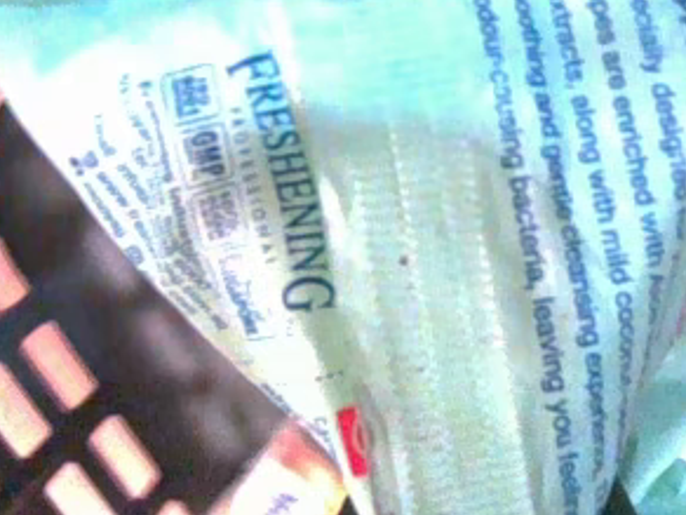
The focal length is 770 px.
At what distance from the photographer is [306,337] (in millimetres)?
78

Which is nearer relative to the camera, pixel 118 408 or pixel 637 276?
pixel 637 276

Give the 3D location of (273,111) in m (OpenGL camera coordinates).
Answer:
(-0.006, 0.014, -0.076)

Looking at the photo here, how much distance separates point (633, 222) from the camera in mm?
74

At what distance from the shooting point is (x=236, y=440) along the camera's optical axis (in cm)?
27.1

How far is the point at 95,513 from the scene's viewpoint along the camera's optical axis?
0.794 feet

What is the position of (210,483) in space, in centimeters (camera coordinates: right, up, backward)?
(-4.3, -7.5, -27.6)

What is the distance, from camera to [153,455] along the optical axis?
26.9 cm

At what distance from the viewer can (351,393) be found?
77 mm

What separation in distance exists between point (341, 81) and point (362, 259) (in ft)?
0.06

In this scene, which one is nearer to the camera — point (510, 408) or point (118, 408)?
point (510, 408)

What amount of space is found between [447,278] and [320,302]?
1.3 centimetres

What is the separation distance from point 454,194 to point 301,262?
0.02 meters

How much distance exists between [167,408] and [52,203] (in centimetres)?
7.5

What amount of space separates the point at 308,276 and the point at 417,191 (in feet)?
0.04

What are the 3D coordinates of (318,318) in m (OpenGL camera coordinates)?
(-0.002, -0.006, -0.078)

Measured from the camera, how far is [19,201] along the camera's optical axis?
24.6 centimetres

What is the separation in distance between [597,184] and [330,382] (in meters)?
0.03

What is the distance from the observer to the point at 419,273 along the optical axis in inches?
2.92

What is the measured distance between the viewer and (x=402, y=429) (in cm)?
7.5
